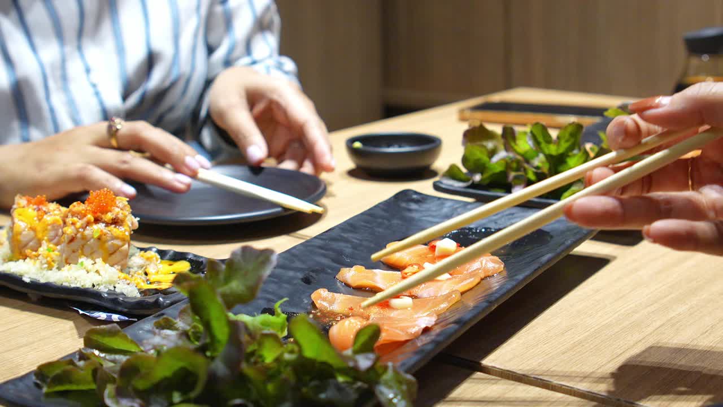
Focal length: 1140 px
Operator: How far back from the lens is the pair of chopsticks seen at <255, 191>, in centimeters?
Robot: 85.7 centimeters
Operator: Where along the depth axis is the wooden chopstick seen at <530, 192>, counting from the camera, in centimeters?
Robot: 63.6 centimeters
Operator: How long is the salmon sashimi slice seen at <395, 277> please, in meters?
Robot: 0.092 meters
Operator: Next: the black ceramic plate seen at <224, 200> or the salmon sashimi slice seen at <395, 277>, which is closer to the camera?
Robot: the salmon sashimi slice
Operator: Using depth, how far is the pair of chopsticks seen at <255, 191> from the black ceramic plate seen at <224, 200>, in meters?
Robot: 0.085 meters
